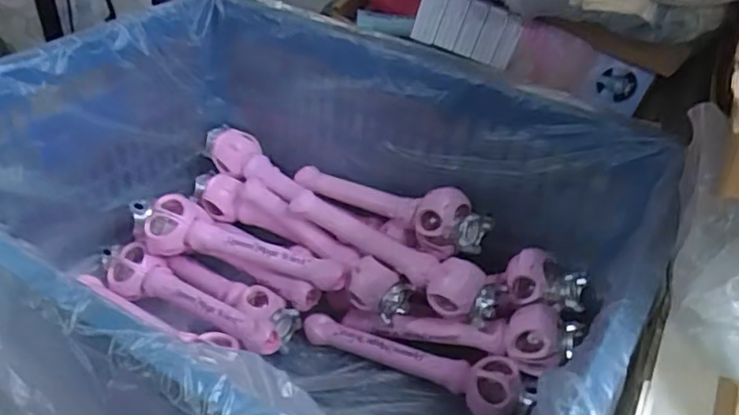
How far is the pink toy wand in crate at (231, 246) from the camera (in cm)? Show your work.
Edges: (137, 220), (344, 266)
Physical size ≈ 34.1 cm
Apparent size = √((344 - 137)² + (266 - 220)²) = 212 px
Focal length ≈ 620 px
Distance from the camera = focal length × physical size / apparent size = 620 × 34.1 / 212 = 99.7 cm
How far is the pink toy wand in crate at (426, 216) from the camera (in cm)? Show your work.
Edges: (306, 166), (475, 253)
Physical size ≈ 30.5 cm
Apparent size = √((475 - 306)² + (253 - 166)²) = 190 px
Distance from the camera = focal length × physical size / apparent size = 620 × 30.5 / 190 = 99.5 cm
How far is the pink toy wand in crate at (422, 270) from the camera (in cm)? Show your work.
Edges: (289, 207), (481, 292)
Physical size ≈ 32.3 cm
Apparent size = √((481 - 289)² + (292 - 207)²) = 210 px
Distance from the camera = focal length × physical size / apparent size = 620 × 32.3 / 210 = 95.4 cm
